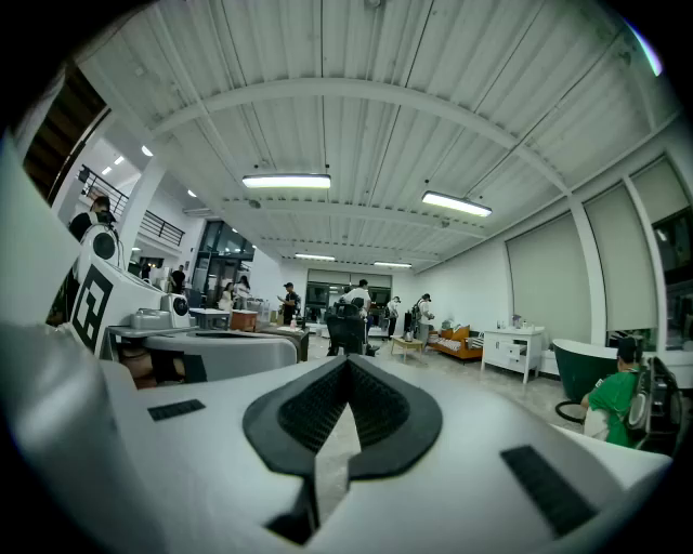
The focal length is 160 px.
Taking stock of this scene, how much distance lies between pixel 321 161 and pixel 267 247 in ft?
13.201

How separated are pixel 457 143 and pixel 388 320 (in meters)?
4.954

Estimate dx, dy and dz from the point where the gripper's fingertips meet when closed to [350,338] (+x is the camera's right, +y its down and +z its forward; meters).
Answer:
(0.030, 0.696, 1.736)

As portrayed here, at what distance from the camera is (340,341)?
188.9 cm

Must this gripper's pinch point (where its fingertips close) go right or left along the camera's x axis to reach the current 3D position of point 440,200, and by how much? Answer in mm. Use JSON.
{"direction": "right", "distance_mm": 1263}

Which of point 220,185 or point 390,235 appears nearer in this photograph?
point 220,185

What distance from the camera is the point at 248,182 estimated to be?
6.039ft

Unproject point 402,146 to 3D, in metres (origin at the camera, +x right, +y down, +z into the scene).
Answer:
(0.631, -1.499, 1.575)

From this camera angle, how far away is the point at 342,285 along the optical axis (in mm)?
5649

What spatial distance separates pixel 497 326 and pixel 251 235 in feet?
20.608

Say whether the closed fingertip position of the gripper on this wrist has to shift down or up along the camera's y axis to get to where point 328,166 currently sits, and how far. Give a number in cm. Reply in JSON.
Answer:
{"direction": "up", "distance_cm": 153.1}

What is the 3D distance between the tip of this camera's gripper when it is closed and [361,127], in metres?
2.077

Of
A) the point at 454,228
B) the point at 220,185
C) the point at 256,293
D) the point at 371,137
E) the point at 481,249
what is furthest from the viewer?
the point at 256,293

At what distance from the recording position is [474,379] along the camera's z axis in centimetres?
198.7

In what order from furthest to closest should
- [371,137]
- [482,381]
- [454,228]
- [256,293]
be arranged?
[256,293] > [454,228] > [482,381] > [371,137]

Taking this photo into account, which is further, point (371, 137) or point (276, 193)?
point (276, 193)

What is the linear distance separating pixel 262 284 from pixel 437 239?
5.879 metres

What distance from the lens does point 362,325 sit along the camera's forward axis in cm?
178.8

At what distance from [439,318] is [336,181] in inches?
191.36

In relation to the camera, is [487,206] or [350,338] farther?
[487,206]

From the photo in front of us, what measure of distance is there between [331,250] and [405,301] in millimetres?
3046

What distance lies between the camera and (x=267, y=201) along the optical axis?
275.9cm

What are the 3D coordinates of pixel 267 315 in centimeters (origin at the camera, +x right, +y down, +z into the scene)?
(-281.2, 143.8, 529.6)

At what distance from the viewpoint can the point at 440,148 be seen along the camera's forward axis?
1.491 metres

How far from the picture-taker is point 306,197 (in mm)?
2689

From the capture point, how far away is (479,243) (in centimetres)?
338.3

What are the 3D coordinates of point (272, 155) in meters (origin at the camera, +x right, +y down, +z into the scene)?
(-1.001, -1.574, 1.758)
